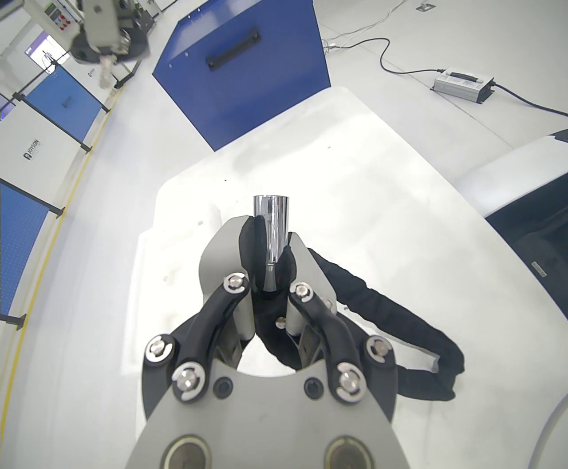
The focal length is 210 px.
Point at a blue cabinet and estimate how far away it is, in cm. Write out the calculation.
Location: (247, 66)
Opposite edges: (171, 98), (315, 17)
Size in pixels = sqrt((315 - 171)^2 + (98 - 17)^2) = 165 px
Actual size: about 40.4 cm
Depth = focal length * actual size / size in pixels = 210 * 40.4 / 165 = 51.4 cm
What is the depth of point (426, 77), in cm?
123.6
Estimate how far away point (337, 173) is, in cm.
39.7
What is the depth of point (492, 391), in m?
0.19
